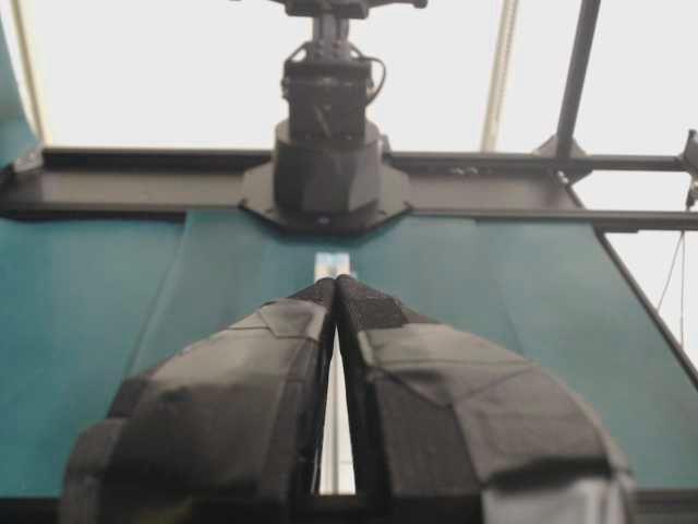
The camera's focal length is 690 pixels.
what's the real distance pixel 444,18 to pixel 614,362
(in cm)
91.7 centimeters
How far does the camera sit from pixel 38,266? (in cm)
69.3 centimeters
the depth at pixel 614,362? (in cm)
59.2 centimeters
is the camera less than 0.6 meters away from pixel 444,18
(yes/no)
no
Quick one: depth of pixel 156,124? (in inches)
55.5 inches
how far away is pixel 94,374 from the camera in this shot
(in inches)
22.0 inches
